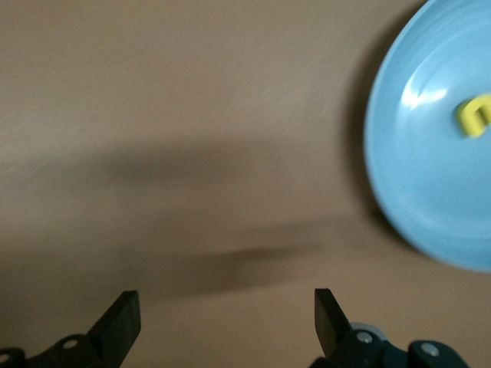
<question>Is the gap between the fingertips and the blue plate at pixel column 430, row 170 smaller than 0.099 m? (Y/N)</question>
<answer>N</answer>
